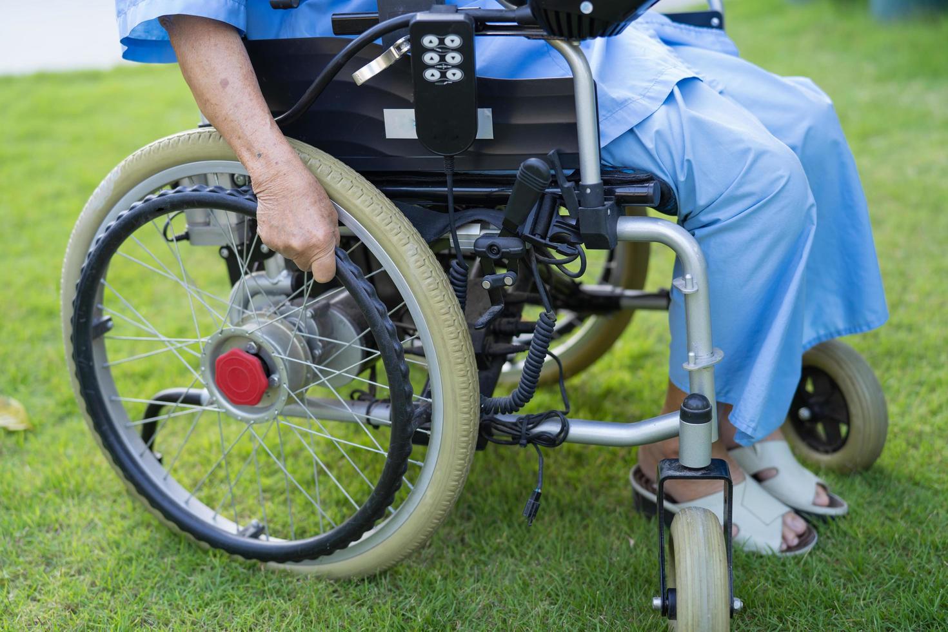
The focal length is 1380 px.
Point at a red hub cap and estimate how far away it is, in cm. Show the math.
Location: (241, 377)
Edge pixels: (224, 353), (259, 403)
Size in the image = √((259 − 224)² + (403 − 353)²) = 61 px
Physical size ≈ 8.2 cm
Distance = focal length × physical size ÷ size in the image = 1380 × 8.2 ÷ 61 = 185.5 cm
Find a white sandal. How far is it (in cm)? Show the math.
Location: (744, 514)
Edge pixels: (629, 478), (814, 539)
Size in the image = √((814 − 629)² + (539 − 478)²) = 195 px
Physical size ≈ 28.0 cm
Distance = focal length × physical size ÷ size in the image = 1380 × 28.0 ÷ 195 = 198.2 cm
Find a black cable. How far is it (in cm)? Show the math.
Location: (369, 39)
Edge pixels: (276, 118), (528, 10)
Size in the image = √((528 − 276)² + (118 − 10)²) = 274 px
Physical size ≈ 33.2 cm
Distance = focal length × physical size ÷ size in the image = 1380 × 33.2 ÷ 274 = 167.2 cm
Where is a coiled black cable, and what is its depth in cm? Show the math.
Location: (528, 369)
Edge pixels: (502, 414), (556, 313)
Size in the image = √((556 − 502)² + (414 − 313)²) = 115 px
Physical size ≈ 14.6 cm
Distance = focal length × physical size ÷ size in the image = 1380 × 14.6 ÷ 115 = 175.2 cm
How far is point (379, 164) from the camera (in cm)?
180.6
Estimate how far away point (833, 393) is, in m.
2.151
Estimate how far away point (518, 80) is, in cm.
169.9
